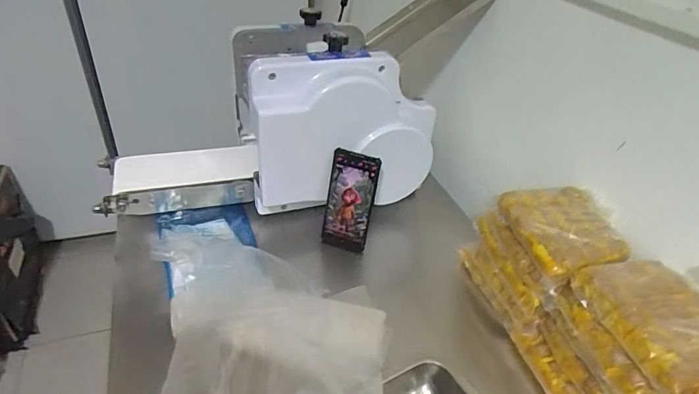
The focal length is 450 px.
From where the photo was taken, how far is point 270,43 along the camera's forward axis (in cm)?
76.3

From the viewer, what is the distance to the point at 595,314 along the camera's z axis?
0.503 meters

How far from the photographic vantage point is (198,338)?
0.574 m

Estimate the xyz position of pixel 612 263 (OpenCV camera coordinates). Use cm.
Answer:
(31.5, 7.9, 54.1)

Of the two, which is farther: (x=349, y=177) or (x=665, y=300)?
(x=349, y=177)

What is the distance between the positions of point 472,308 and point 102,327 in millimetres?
1295

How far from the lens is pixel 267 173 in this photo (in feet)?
2.649

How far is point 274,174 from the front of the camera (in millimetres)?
814

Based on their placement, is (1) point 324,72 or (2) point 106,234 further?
(2) point 106,234

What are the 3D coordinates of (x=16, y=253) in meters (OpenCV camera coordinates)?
(-1.072, 0.181, 1.455)

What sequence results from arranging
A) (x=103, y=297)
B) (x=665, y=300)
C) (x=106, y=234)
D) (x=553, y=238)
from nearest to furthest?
(x=665, y=300) < (x=553, y=238) < (x=103, y=297) < (x=106, y=234)

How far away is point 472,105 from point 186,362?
2.273ft

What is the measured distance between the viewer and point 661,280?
0.509m

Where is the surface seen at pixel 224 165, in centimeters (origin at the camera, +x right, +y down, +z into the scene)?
(-21.9, -5.6, 78.8)

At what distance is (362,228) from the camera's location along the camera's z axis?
73.6 centimetres

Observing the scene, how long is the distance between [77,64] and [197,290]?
1301mm

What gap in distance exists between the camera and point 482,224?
0.681 meters

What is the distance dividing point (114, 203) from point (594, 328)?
2.255ft

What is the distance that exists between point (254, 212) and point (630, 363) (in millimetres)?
599

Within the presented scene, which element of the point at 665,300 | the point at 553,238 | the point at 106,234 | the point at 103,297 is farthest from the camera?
the point at 106,234

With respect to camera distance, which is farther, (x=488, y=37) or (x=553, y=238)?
(x=488, y=37)

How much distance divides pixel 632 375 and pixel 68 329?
1602mm

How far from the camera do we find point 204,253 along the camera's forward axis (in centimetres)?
66.6
